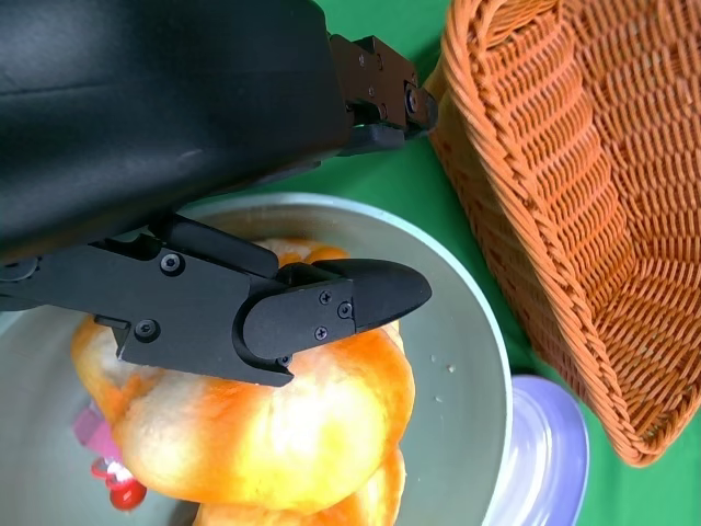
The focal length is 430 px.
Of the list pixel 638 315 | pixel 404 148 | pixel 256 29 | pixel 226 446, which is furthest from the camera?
pixel 638 315

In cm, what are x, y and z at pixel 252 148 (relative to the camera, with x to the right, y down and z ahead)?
(-2.0, -2.2, 8.1)

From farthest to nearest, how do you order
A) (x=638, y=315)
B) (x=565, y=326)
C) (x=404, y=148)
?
(x=638, y=315) → (x=404, y=148) → (x=565, y=326)

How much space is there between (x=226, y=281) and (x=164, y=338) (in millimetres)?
19

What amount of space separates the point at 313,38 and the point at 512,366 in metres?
0.279

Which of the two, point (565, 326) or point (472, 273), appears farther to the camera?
point (472, 273)

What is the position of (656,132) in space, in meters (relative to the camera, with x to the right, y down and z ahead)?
(0.203, -0.090, 0.288)

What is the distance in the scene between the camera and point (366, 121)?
14.1cm

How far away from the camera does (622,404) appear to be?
0.235 meters

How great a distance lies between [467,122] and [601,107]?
7.52 inches

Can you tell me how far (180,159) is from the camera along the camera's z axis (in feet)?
0.231

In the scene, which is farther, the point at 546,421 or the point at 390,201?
the point at 546,421

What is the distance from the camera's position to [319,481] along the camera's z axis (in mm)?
133

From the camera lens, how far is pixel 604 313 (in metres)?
0.335

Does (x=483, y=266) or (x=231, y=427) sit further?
(x=483, y=266)

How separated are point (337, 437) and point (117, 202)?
0.319 feet

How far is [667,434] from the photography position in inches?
10.40

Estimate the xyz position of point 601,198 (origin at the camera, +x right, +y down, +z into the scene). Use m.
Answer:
(0.180, -0.048, 0.312)

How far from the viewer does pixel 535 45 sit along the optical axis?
0.263 m

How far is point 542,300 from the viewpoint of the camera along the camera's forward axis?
0.233 m

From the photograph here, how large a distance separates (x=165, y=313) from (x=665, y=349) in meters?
0.340

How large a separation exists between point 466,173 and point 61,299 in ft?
0.667

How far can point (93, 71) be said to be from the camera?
0.205 ft
